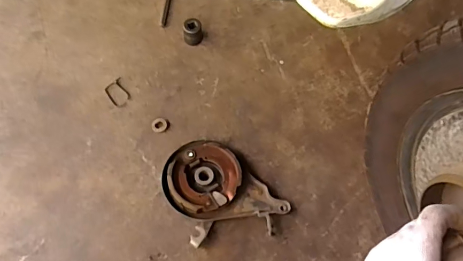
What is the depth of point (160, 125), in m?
0.65
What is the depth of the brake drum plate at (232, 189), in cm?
58.5
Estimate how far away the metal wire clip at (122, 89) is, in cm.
66.2
